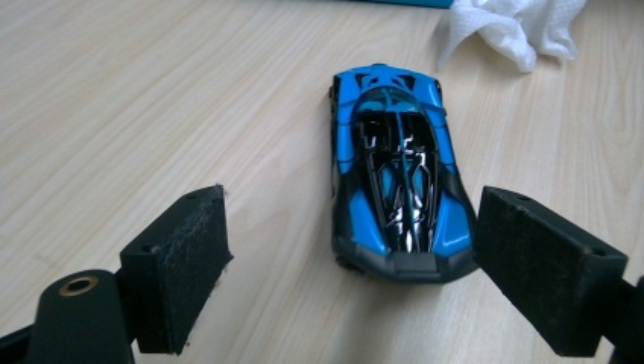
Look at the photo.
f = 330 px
Query: Looking at this image, is the car narrow enough for a gripper whose fingers open to 0.1 m? Write 1 for yes and 0 for no.
Result: 1
Query: If the car were pushed to the wipe, would it move closer to the viewer or farther from the viewer?
Result: Farther.
Query: in the frame, does the car sit left or right of the wipe?
Result: Left.
Query: To reach the wipe in this image, which way should the car go vertically?
Result: Up.
